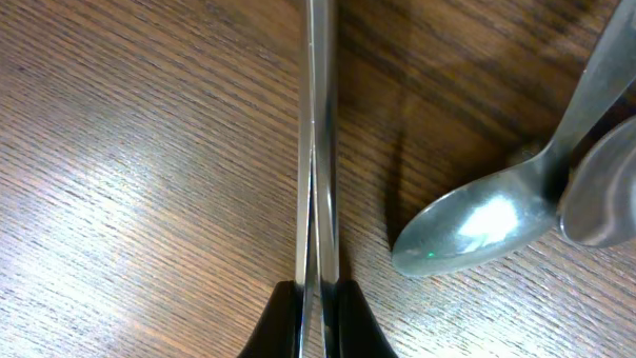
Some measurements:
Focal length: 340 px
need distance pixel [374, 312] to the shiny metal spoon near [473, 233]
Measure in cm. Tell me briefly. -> distance from pixel [374, 312] to the shiny metal spoon near [473, 233] is roughly 3.8 cm
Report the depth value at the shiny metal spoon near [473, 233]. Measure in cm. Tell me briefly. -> The depth of the shiny metal spoon near [473, 233] is 8.1 cm.
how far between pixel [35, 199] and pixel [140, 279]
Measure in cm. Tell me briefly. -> The direct distance between pixel [35, 199] and pixel [140, 279] works out to 4.0 cm.
